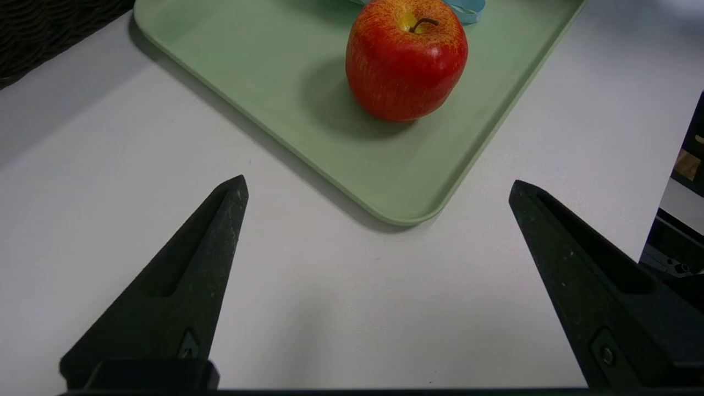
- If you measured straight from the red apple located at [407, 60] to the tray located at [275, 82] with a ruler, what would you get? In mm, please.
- 105 mm.
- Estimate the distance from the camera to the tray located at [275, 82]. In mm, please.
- 261 mm.
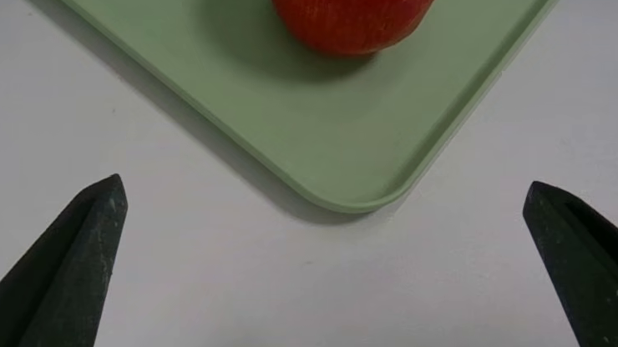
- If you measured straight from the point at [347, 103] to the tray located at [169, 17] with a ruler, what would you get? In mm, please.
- 94 mm.
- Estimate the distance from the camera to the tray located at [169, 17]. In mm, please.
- 256 mm.
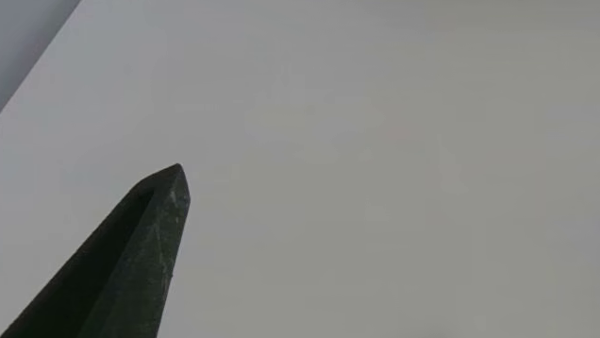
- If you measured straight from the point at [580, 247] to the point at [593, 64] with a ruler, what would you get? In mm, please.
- 133 mm.
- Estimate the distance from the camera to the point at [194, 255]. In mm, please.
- 260 mm.
